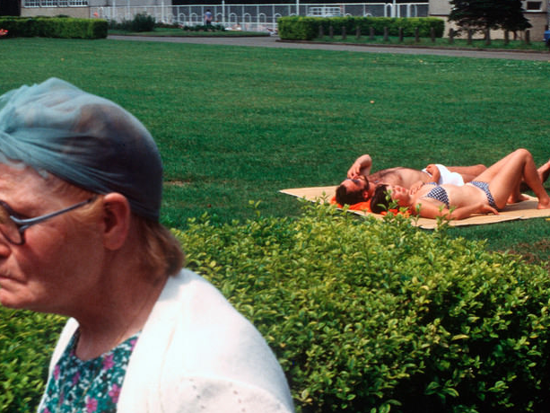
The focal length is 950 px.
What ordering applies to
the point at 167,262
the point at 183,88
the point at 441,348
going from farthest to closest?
the point at 183,88, the point at 441,348, the point at 167,262

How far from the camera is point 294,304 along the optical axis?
10.1 ft

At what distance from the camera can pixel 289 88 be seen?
2147 centimetres

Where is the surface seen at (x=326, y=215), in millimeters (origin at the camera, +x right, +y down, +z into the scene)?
(231, 38, 4303)

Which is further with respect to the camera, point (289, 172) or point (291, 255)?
point (289, 172)

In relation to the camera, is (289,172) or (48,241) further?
(289,172)

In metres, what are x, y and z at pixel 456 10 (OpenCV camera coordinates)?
(8.62, -9.33, 45.01)

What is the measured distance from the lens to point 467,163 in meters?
11.9

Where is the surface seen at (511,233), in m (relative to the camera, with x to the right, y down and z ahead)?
(2.06, 0.24, 8.32)

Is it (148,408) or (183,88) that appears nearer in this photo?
(148,408)

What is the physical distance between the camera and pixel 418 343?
3057 millimetres

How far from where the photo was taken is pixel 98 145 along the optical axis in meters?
1.75

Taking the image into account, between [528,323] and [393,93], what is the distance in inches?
674

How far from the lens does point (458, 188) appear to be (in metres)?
9.24

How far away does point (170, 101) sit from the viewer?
18.6 metres

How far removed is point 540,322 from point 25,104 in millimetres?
2252

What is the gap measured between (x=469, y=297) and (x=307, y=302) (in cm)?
57

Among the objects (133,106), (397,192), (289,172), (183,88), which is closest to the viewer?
(397,192)

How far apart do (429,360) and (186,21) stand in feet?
243

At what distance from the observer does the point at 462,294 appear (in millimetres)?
3301

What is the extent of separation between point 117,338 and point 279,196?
25.7ft

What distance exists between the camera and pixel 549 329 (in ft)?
11.4

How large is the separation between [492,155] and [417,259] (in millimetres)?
9306
